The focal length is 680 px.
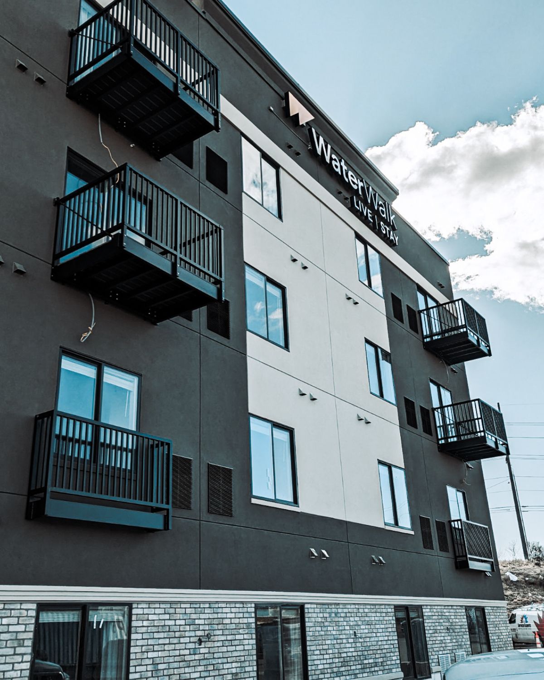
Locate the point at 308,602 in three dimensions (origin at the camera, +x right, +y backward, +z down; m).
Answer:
(0.79, -14.41, 5.59)

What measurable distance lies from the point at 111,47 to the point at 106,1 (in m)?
2.42

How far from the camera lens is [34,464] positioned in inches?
378

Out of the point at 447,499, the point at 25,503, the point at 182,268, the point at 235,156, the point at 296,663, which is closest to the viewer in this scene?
the point at 25,503

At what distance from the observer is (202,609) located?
11672mm

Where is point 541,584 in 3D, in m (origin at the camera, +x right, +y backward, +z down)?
(16.51, -41.34, 14.96)

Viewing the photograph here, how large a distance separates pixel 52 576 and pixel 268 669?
212 inches

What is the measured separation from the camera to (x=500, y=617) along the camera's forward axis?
23625 millimetres

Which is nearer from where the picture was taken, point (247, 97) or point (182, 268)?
point (182, 268)

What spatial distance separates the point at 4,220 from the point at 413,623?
14.7 meters

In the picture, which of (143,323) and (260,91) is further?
(260,91)

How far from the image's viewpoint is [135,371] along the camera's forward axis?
11930mm

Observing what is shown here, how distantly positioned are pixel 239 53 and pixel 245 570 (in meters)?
12.9

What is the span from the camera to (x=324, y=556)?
1534 centimetres

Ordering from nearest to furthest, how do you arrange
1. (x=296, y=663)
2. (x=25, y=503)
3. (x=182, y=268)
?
1. (x=25, y=503)
2. (x=182, y=268)
3. (x=296, y=663)

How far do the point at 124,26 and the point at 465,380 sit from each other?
65.7ft

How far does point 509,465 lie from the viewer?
51.2 meters

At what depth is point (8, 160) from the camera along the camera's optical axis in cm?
1082

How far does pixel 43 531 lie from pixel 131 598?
6.27ft

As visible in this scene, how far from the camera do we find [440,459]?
23.2 meters

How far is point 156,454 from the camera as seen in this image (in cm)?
1123

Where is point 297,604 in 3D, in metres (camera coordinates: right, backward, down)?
(0.53, -14.09, 5.52)
